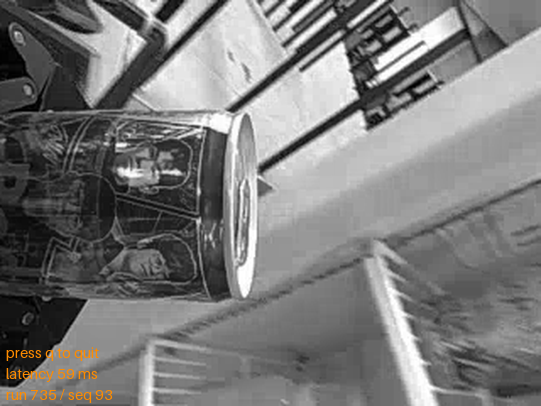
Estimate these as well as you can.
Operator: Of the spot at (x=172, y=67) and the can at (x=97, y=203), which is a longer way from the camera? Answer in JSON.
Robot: {"value": "spot at (x=172, y=67)"}
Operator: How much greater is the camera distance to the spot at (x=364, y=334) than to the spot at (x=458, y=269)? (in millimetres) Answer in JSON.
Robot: {"value_mm": 155}
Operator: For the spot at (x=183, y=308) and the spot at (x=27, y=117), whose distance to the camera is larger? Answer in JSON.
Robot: {"value": "spot at (x=183, y=308)"}
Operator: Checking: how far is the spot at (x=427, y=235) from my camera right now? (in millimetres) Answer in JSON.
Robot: {"value_mm": 320}
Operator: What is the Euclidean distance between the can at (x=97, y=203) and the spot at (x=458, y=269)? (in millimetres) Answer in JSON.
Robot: {"value_mm": 395}
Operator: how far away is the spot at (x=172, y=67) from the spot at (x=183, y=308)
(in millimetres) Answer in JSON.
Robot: {"value_mm": 1143}
